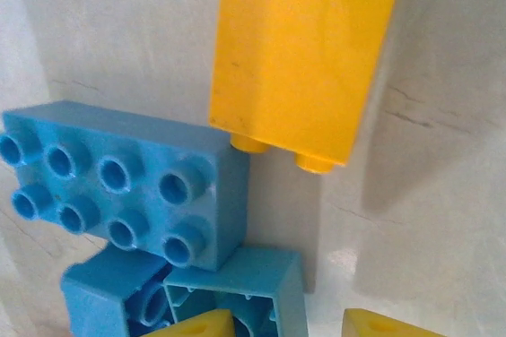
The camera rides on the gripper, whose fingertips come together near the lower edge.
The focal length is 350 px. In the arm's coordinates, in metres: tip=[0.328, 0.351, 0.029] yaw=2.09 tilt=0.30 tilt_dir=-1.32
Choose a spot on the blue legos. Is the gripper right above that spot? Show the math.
Blue legos: at (126, 194)
Where the gripper would land: (288, 327)
Offset right in the picture ~ -0.040 m
Offset up in the picture ~ 0.035 m
Picture right, in the arm's axes = (cos(yaw), sin(yaw)) = (cos(2.09), sin(2.09)) = (-0.496, 0.868)
Picture up, in the arm's axes = (-sin(yaw), cos(yaw)) = (-0.868, -0.496)
Move = offset right * picture right + offset up * picture up = -0.040 * (-0.496, 0.868) + 0.035 * (-0.868, -0.496) = (-0.011, -0.052) m
Goal = tip + move = (0.328, 0.351) + (-0.011, -0.052) = (0.317, 0.299) m
Distance to move = sqrt((-0.011)**2 + (-0.052)**2) = 0.053 m
Lined up (within 0.02 m)? 0.053 >= 0.02, so no
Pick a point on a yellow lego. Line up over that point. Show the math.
Yellow lego: at (300, 59)
Where the gripper would land: (288, 327)
Offset right in the picture ~ 0.003 m
Offset up in the picture ~ 0.066 m
Picture right, in the arm's axes = (cos(yaw), sin(yaw)) = (cos(2.09), sin(2.09)) = (-0.496, 0.868)
Picture up, in the arm's axes = (-sin(yaw), cos(yaw)) = (-0.868, -0.496)
Move = offset right * picture right + offset up * picture up = 0.003 * (-0.496, 0.868) + 0.066 * (-0.868, -0.496) = (-0.059, -0.030) m
Goal = tip + move = (0.328, 0.351) + (-0.059, -0.030) = (0.269, 0.321) m
Distance to move = sqrt((-0.059)**2 + (-0.030)**2) = 0.066 m
Already lined up (within 0.02 m)? 0.066 >= 0.02, so no
